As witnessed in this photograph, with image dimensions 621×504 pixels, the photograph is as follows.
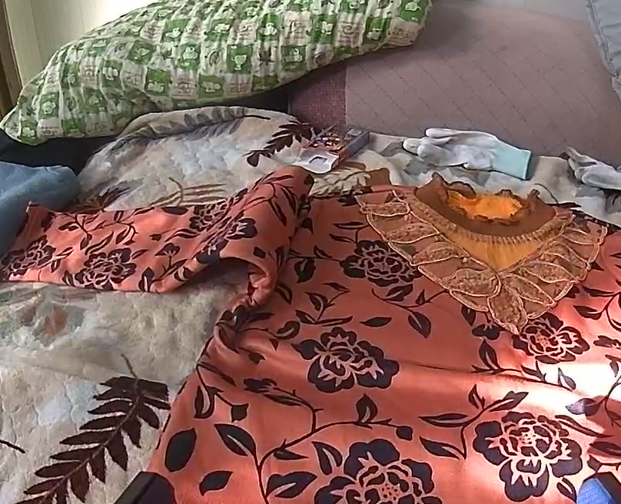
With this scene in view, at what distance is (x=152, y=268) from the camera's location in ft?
1.426

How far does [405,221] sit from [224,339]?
0.231 meters

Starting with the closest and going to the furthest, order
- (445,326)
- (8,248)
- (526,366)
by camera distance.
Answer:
1. (526,366)
2. (445,326)
3. (8,248)

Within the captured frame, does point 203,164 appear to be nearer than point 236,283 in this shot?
No

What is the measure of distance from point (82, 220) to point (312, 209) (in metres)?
0.279

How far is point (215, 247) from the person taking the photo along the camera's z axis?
375 millimetres

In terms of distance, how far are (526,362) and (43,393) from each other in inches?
15.17

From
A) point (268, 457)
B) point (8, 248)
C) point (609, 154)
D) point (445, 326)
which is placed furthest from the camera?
point (609, 154)

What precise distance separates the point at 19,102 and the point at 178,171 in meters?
0.309

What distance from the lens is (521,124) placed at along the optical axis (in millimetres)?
610

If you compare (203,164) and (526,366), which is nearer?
(526,366)

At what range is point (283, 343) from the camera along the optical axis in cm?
34.6

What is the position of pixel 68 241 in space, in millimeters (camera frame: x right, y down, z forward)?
(-280, -23, 498)

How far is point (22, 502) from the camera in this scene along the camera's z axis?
0.249 metres

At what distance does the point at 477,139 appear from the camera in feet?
1.993

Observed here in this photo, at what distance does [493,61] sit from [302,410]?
22.75 inches

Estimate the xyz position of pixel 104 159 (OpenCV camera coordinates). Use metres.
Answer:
(-0.301, -0.145, 0.639)

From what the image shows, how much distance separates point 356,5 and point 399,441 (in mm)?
548

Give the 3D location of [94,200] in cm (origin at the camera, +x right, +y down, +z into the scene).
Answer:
(-28.1, -7.6, 56.7)

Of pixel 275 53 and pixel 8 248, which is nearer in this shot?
pixel 8 248

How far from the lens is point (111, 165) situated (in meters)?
0.628

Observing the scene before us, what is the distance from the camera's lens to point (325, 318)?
1.243ft

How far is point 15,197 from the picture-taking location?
51.6cm
